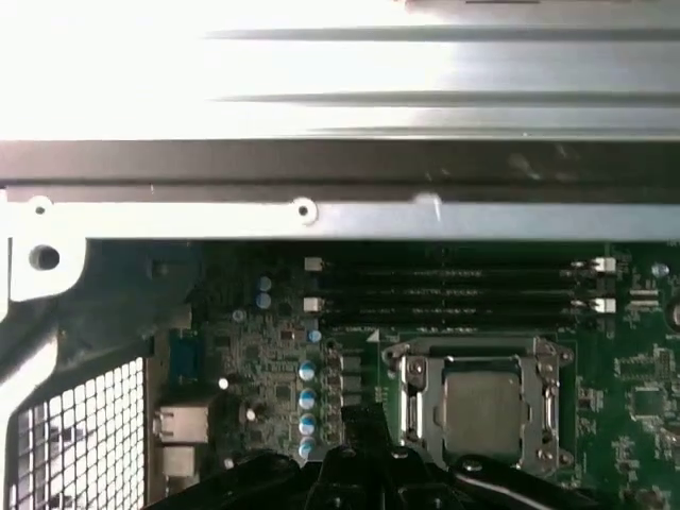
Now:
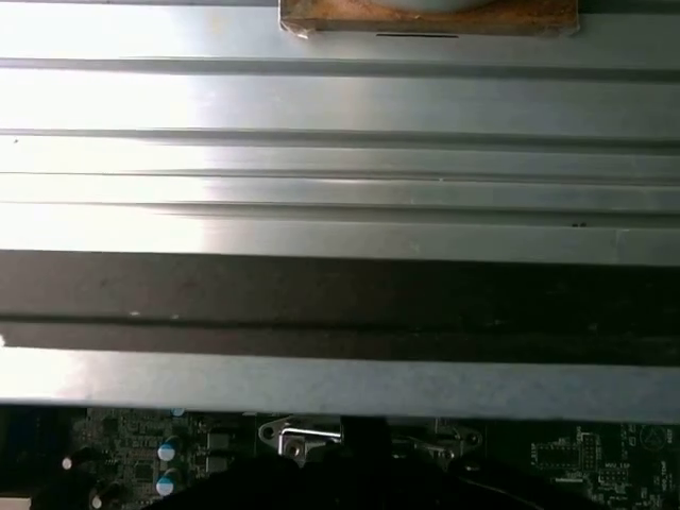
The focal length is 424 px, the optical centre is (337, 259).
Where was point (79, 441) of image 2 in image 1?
[225, 367]
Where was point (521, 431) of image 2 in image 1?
[606, 349]
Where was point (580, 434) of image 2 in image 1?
[656, 349]
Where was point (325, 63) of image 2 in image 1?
[420, 29]
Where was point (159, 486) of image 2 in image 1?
[302, 401]
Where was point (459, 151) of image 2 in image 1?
[540, 108]
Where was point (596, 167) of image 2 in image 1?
[664, 120]
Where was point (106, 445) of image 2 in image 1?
[249, 370]
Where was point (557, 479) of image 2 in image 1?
[637, 388]
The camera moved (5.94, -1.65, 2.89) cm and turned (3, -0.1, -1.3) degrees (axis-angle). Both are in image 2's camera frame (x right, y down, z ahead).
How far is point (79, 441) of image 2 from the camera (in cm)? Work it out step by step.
Match in image 1: (225, 367)
Lens distortion: small
With the camera's turn undone = (225, 367) rotated by (-3, 0.1, 1.3) degrees = (221, 388)
Shift in x = 221 - 79 = 142 px
Pixels from centre = 221 - 337 = -116 px
Depth = (focal length * move right - pixels from centre * move ahead) / shift = (424 * 5.94 - (-116) * 2.89) / 142 = (2518.56 - (-335.24)) / 142 = 2853.8 / 142 = 20.1 cm
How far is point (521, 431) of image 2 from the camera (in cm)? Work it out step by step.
Match in image 1: (606, 349)
Lens distortion: small
With the camera's turn undone = (606, 349) rotated by (-3, 0.1, 1.3) degrees = (608, 379)
Shift in x = 608 - 521 = 87 px
Pixels from centre = 608 - 337 = 271 px
Depth = (focal length * move right - pixels from centre * move ahead) / shift = (424 * 5.94 - 271 * 2.89) / 87 = (2518.56 - 783.19) / 87 = 1735.37 / 87 = 19.9 cm
